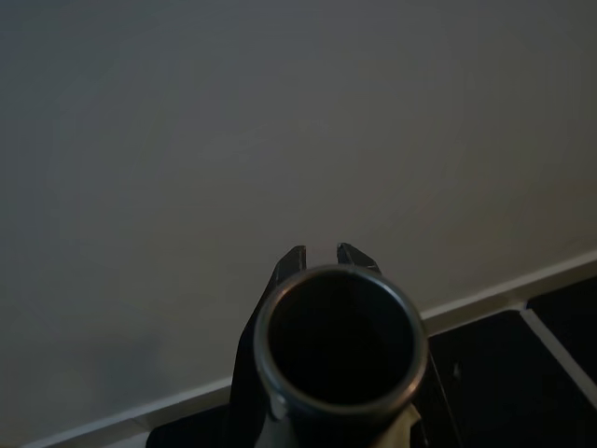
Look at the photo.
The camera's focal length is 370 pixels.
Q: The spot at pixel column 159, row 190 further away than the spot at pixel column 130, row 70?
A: yes
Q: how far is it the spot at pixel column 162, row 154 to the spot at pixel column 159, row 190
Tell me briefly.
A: Best guess: 4.4 centimetres.
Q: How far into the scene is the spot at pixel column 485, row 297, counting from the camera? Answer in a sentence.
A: It's about 77.7 centimetres away.
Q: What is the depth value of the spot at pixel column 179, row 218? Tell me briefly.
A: Roughly 41.6 centimetres.
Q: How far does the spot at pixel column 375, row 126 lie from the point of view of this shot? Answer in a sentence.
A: I'd estimate 40.9 centimetres.
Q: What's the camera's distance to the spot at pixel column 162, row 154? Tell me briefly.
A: Looks like 36.1 centimetres.
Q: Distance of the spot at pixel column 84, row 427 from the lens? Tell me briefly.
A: Estimated at 67.2 centimetres.
